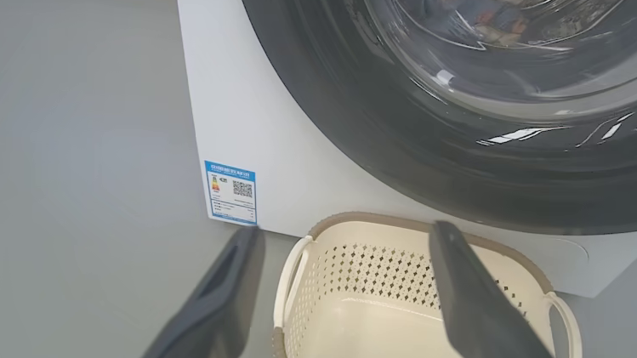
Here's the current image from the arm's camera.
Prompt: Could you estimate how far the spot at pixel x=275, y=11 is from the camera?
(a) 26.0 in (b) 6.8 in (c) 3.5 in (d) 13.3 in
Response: d

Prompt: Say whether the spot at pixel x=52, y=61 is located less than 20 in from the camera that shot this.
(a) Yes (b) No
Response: b

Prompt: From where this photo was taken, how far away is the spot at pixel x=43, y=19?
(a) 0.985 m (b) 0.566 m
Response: a

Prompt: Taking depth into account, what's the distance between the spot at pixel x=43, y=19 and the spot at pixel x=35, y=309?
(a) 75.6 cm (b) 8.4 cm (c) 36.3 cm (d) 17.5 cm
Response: a

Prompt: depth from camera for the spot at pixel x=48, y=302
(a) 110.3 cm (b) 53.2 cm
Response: b

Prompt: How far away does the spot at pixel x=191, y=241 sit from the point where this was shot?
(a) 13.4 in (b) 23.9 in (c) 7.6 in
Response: b

